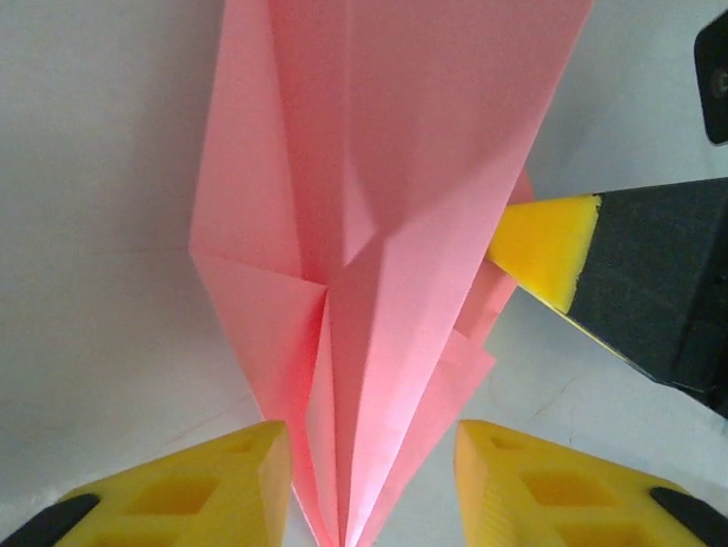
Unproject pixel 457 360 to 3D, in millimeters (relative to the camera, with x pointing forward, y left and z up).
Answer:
(146, -29, -27)

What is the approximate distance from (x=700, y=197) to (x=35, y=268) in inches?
6.26

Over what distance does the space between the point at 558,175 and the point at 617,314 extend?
9.1cm

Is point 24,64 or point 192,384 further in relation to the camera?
point 192,384

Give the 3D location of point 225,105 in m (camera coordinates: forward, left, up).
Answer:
(0.107, 0.032, 0.039)

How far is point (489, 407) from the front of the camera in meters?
0.194

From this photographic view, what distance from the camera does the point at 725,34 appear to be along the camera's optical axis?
150 millimetres

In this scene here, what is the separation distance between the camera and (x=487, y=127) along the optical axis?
0.295ft

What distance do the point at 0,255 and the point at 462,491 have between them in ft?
0.327

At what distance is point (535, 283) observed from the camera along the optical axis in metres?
0.134

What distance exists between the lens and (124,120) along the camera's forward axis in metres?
0.097

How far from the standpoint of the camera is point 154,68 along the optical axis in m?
0.099

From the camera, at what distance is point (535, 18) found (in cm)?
8.6

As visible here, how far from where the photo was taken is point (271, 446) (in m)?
0.079

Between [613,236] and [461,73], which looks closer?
[461,73]

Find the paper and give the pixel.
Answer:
[376, 225]

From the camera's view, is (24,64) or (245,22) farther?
(245,22)
